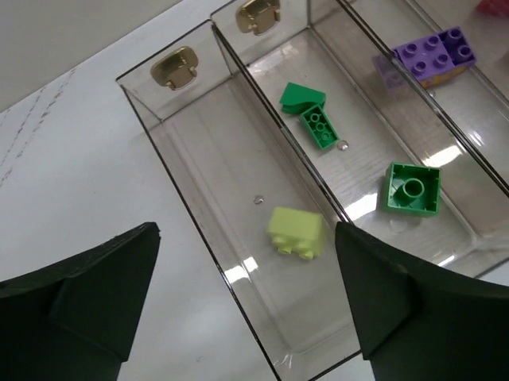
Operator: To slide the yellow-green lego @ (296,230) horizontally in the image until it touches the green brick @ (412,186), which way does the yellow-green lego @ (296,230) move, right or left?
Robot: right
Operator: If the image is cropped to the columns between its right edge and the green brick @ (412,186)'s center, is the yellow-green lego @ (296,230)'s center inside the crop?
Robot: no
